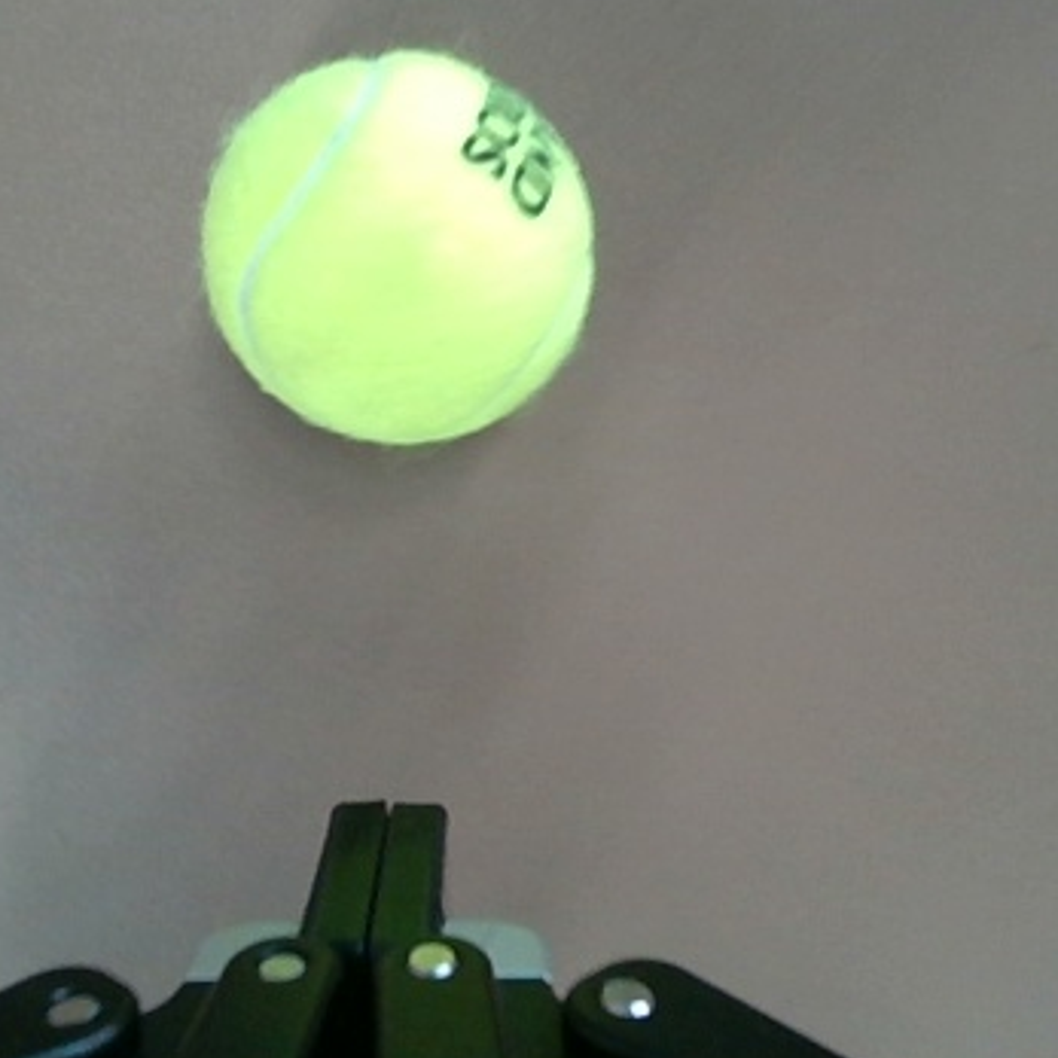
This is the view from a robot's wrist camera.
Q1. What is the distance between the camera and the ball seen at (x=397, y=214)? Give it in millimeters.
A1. Around 184 millimeters.

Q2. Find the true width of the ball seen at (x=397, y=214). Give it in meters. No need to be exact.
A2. Around 0.07 meters.

